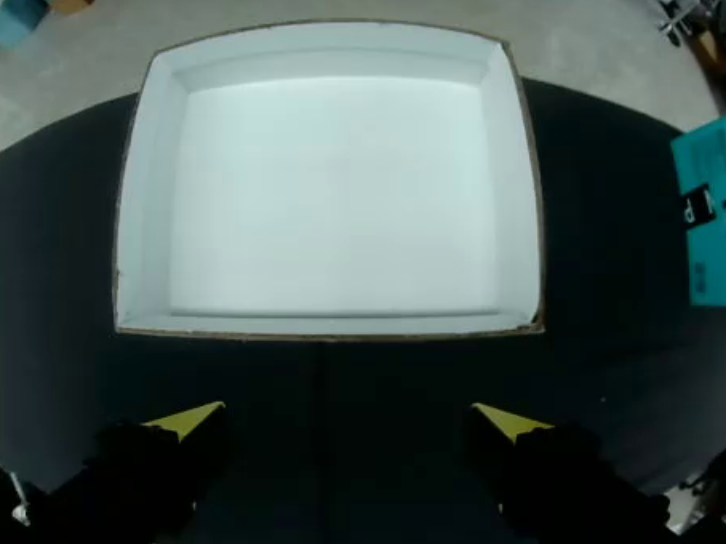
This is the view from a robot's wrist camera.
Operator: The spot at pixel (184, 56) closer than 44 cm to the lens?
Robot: yes
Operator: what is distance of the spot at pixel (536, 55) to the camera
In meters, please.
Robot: 0.43 m
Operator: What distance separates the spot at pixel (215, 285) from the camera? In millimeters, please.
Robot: 345 mm
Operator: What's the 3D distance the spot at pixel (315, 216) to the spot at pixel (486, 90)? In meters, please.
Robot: 0.25 m
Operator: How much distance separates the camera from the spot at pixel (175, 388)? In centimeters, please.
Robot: 34 cm
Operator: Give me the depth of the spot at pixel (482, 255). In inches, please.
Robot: 14 in
